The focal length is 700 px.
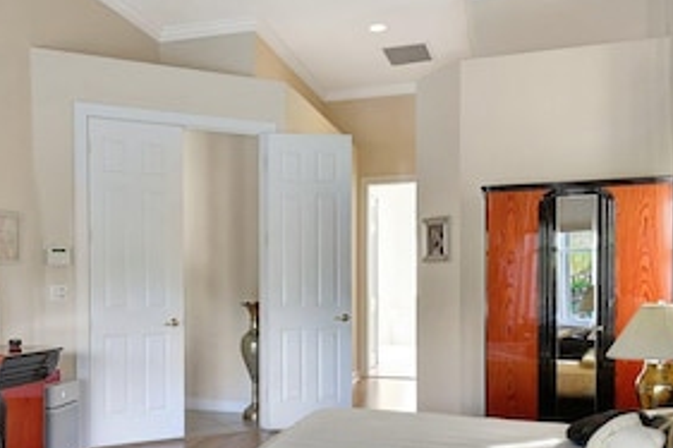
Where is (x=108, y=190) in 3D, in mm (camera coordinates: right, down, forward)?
(-1693, -241, 5028)

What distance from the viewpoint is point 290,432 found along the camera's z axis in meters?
3.08

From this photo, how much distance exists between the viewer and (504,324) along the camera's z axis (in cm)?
464

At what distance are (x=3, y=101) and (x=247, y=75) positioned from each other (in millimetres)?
2163

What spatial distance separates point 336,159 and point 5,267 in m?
2.83

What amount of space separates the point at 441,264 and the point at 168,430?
2436 millimetres

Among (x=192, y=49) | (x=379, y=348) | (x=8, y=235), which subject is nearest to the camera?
(x=8, y=235)

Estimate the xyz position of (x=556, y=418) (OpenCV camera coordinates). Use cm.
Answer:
(133, 121, 444)

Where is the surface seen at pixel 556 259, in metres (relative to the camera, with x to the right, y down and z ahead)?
(1.34, 0.24, 4.54)

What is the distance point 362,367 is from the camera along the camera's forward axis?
832 cm

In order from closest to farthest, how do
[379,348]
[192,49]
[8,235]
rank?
[8,235] → [192,49] → [379,348]

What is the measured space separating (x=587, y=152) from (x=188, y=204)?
3.57 m

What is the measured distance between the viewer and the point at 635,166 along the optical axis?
15.6 feet

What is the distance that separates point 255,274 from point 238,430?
151cm

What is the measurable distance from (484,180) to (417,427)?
224cm

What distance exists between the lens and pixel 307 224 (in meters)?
5.84

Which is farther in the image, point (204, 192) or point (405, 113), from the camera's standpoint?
point (405, 113)

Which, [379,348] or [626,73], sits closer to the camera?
[626,73]

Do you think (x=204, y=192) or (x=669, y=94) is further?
(x=204, y=192)

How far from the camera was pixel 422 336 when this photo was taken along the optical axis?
5.30m

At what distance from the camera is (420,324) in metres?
5.34

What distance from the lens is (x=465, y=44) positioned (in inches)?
271

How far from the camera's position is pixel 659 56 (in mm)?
4681
